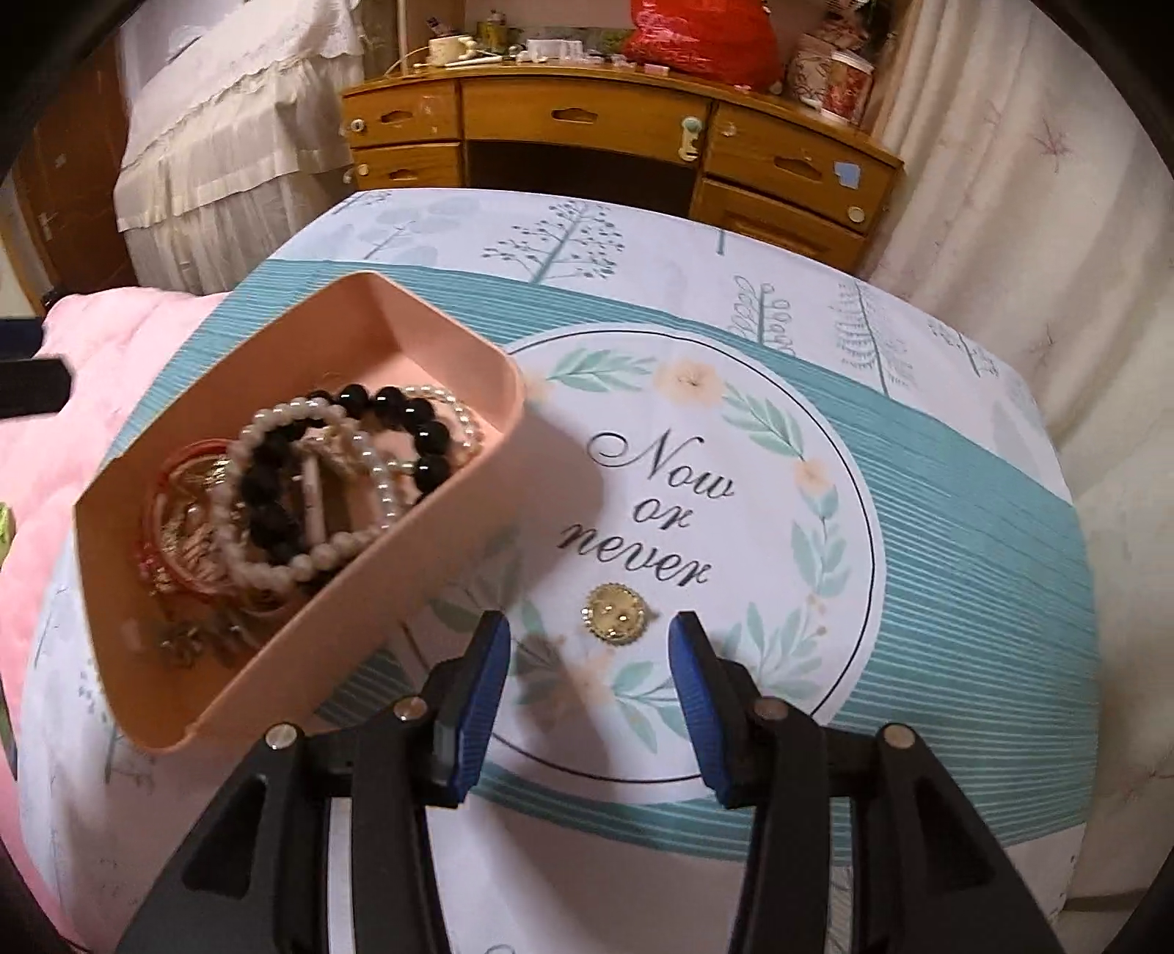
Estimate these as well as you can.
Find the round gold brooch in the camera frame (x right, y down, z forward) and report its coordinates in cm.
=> (0.9, 3.5, 14.0)
